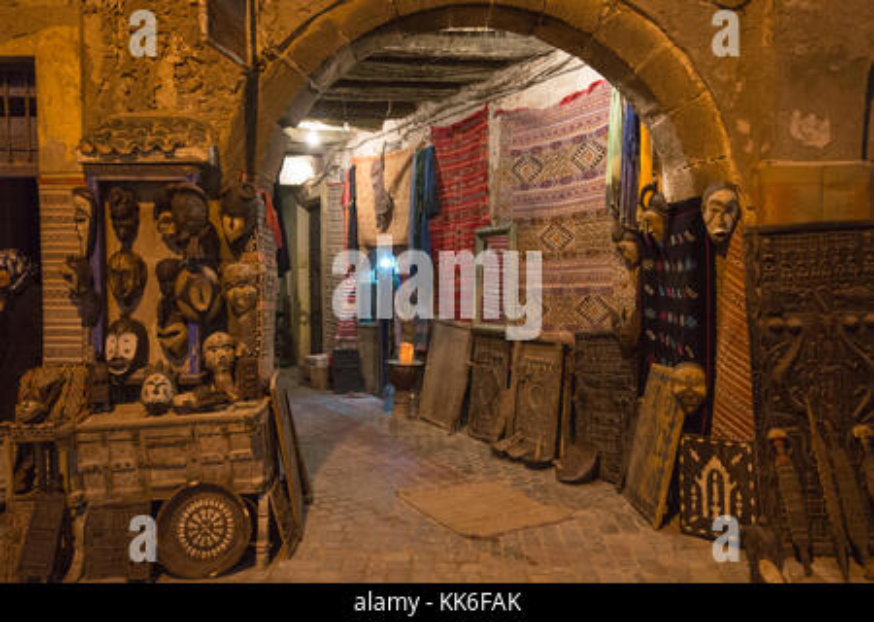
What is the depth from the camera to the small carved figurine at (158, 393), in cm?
342.2
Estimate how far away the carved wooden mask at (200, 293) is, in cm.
365.0
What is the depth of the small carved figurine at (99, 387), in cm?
355.3
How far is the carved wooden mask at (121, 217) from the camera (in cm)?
360.7
